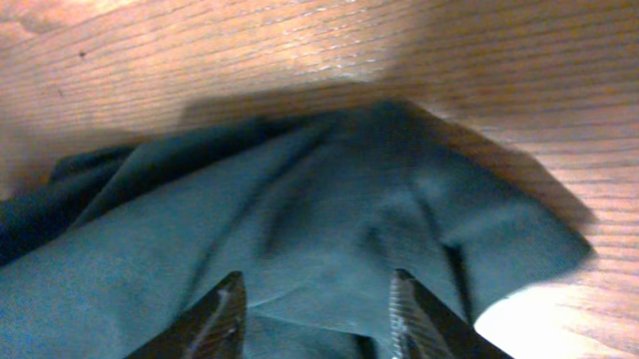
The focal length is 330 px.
Centering the claw on the black garment @ (318, 200) means moving it 0.0 centimetres right and 0.4 centimetres up.
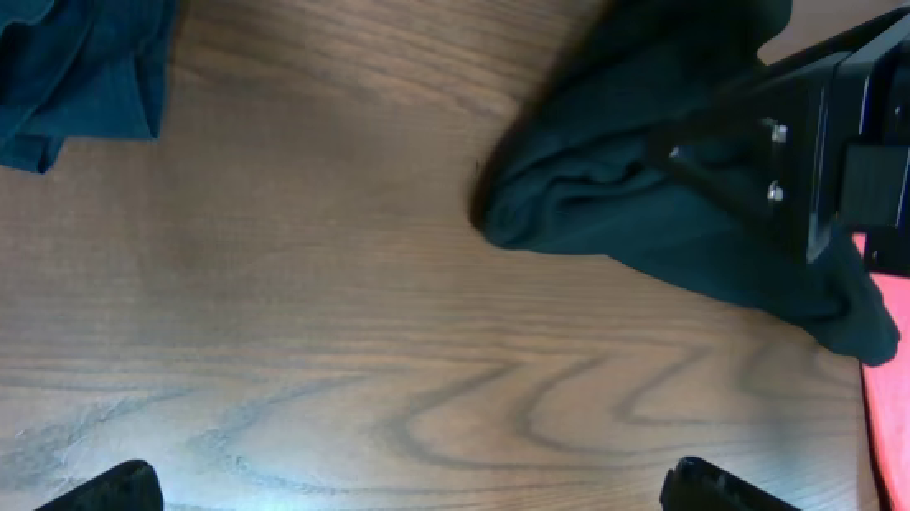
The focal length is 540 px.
Centering the claw on the navy-blue garment @ (17, 75) means moving it 17.9 centimetres left and 5.7 centimetres up.
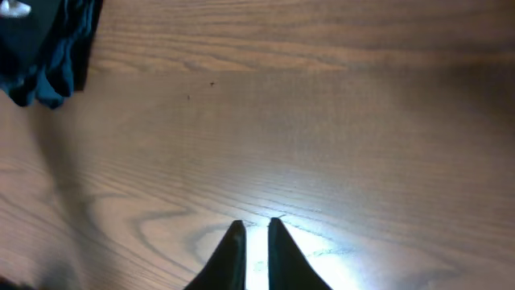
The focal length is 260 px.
Centering the claw on the black garment @ (47, 39) means moving it 29.5 centimetres left and 5.4 centimetres up.
